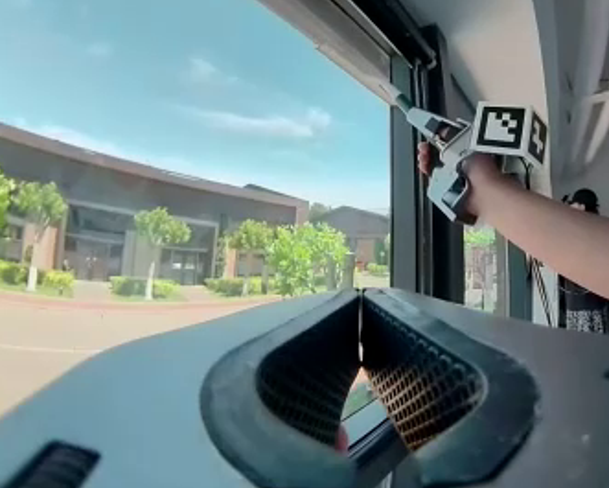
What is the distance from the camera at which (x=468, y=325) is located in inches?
3.18

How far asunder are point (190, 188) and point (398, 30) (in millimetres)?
467

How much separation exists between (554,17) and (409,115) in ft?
3.069

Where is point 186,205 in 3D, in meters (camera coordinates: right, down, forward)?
(-0.144, -0.042, 0.338)

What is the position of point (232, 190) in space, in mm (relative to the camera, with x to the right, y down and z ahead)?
(-97, -68, 371)

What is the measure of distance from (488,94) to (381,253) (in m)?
0.792

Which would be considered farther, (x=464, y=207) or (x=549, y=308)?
(x=549, y=308)

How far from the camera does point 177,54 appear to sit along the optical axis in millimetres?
290

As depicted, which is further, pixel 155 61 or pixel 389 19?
pixel 389 19

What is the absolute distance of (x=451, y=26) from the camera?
498 millimetres

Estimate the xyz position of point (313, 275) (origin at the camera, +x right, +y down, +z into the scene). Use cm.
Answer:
(1.4, 5.1, 47.0)

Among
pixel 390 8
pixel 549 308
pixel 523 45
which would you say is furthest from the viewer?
pixel 549 308

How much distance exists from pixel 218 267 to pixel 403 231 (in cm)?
35.2

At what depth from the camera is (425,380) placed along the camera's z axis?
3.21 inches

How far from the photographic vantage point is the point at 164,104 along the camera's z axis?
297mm

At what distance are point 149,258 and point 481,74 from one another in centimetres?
100.7

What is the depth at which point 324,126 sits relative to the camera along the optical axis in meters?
0.457

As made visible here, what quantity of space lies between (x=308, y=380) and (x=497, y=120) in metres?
0.316

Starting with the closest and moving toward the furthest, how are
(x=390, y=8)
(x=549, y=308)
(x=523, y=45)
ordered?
(x=390, y=8) → (x=523, y=45) → (x=549, y=308)

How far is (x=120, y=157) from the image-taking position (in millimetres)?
281

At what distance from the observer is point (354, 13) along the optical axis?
1.400ft

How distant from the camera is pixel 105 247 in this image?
0.944ft
